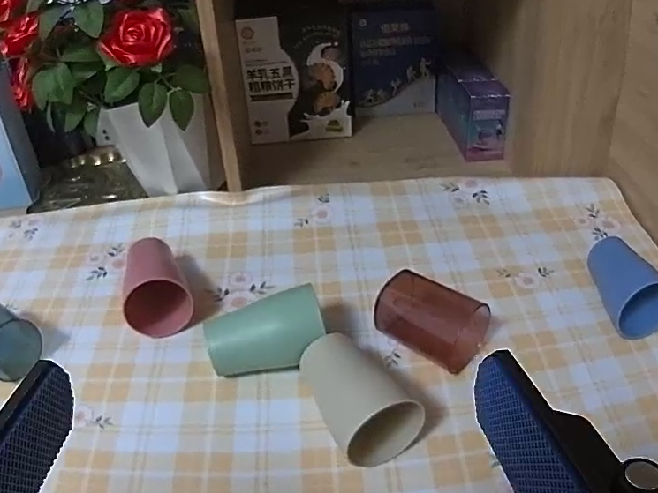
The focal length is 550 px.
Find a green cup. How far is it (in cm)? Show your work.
Position in the image: (265, 335)
Opposite edges: (209, 355), (322, 318)
Size in pixels = sqrt((322 - 209)^2 + (355 - 318)^2) = 119 px
Actual size ≈ 10.4 cm
Depth = focal length * actual size / size in pixels = 550 * 10.4 / 119 = 48.1 cm
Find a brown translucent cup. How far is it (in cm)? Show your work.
Position in the image: (442, 323)
Opposite edges: (413, 349), (449, 287)
Size in pixels = sqrt((449 - 413)^2 + (349 - 287)^2) = 72 px
Actual size ≈ 6.4 cm
Depth = focal length * actual size / size in pixels = 550 * 6.4 / 72 = 48.9 cm
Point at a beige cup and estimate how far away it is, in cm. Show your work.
Position in the image: (338, 378)
Opposite edges: (327, 425), (386, 371)
Size in pixels = sqrt((386 - 327)^2 + (425 - 371)^2) = 80 px
Actual size ≈ 6.2 cm
Depth = focal length * actual size / size in pixels = 550 * 6.2 / 80 = 42.6 cm
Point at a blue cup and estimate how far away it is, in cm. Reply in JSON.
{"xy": [638, 299], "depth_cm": 46.8}
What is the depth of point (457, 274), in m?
0.579
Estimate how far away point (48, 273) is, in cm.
65.6
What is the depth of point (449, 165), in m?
0.812
